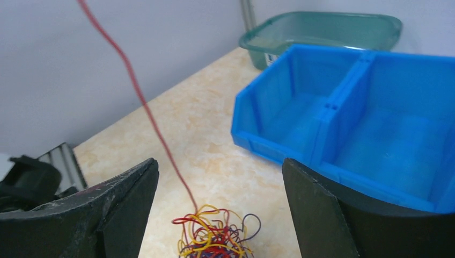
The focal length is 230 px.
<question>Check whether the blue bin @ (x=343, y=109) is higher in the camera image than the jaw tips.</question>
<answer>Yes.</answer>
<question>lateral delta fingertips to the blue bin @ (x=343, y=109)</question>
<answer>0.172 meters right.</answer>
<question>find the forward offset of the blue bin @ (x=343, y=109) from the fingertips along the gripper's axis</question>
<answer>0.158 meters.</answer>
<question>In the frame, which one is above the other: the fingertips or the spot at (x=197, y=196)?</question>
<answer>The fingertips.</answer>
